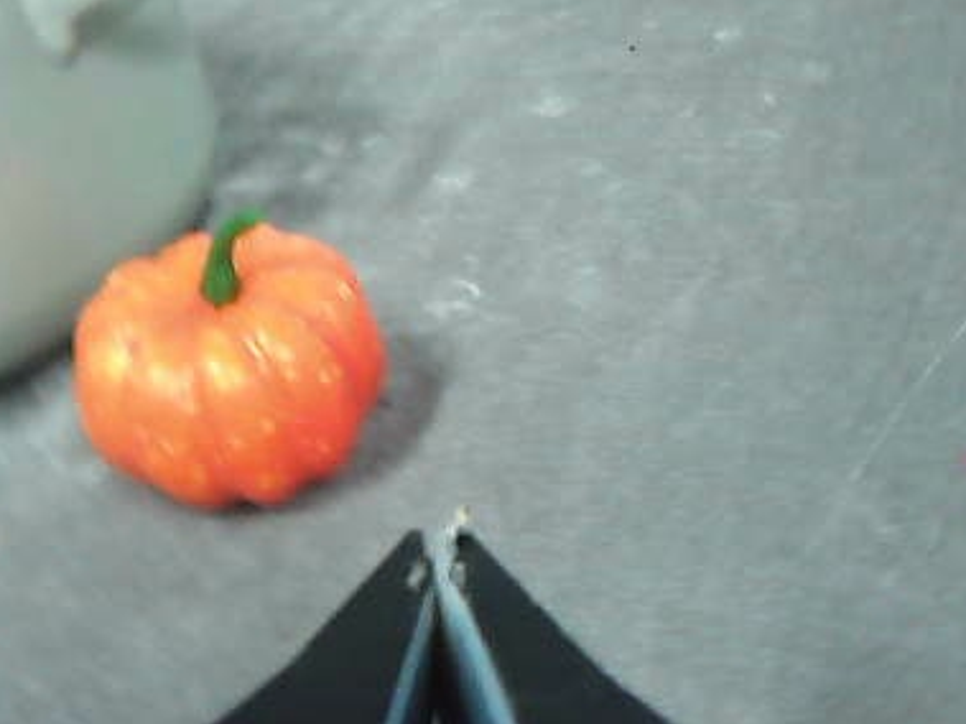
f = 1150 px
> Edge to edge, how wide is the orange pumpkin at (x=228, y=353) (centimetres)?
8.1 cm
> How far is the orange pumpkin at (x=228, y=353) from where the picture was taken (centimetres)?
28.5 cm
